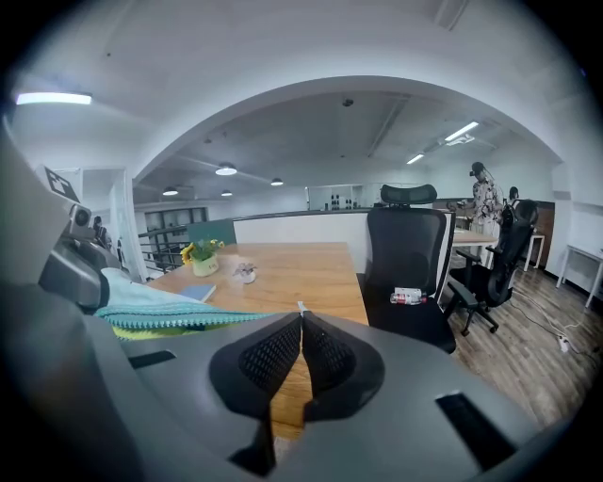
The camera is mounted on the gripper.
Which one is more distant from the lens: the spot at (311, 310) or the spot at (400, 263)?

spot at (400, 263)

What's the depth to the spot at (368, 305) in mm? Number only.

791

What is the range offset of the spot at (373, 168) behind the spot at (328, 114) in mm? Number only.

2510

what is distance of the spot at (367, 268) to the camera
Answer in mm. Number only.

954

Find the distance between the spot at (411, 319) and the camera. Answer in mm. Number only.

611

